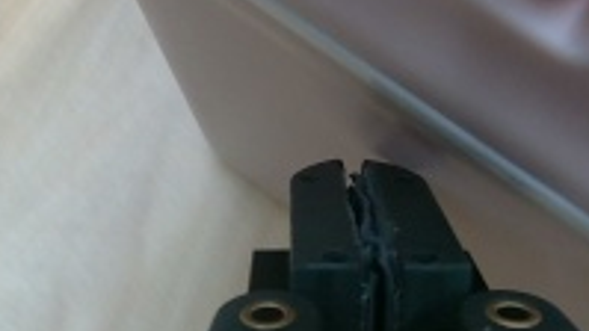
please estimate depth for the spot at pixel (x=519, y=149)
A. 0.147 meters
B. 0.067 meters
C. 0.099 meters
C
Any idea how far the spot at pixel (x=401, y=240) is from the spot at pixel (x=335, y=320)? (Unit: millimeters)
14 millimeters
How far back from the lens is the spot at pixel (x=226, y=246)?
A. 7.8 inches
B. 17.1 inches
A
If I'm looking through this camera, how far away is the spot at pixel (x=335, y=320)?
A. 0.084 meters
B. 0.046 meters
A
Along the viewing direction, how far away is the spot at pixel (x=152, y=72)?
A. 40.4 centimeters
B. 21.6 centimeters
B
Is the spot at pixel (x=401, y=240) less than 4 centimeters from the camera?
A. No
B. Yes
A
